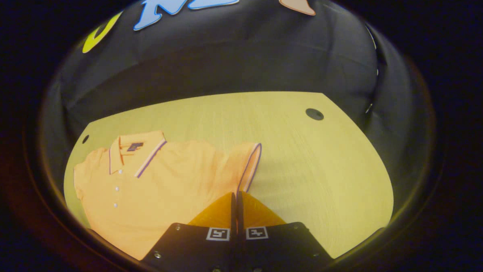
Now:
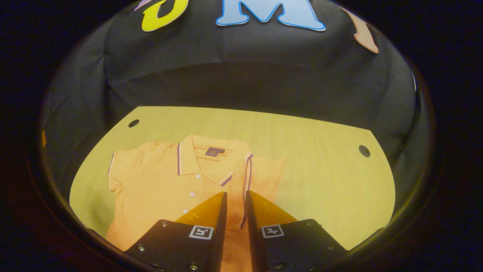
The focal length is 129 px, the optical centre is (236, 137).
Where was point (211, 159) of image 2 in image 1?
[130, 154]
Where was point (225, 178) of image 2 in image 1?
[140, 169]
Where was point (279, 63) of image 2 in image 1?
[189, 45]
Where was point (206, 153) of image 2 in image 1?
[128, 150]
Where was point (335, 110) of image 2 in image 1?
[268, 78]
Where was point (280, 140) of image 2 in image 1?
[199, 121]
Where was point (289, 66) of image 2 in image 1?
[200, 45]
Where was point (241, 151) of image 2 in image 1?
[155, 141]
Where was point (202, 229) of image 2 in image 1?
on the gripper
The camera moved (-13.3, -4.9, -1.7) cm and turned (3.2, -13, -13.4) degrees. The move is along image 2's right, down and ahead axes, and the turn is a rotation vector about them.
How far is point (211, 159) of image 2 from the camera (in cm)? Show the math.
In image 1: (130, 154)
Lens distortion: too large to triangulate
Depth ≈ 28.3 cm
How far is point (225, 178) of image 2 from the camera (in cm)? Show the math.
In image 1: (140, 169)
Lens distortion: too large to triangulate
Depth ≈ 24.4 cm
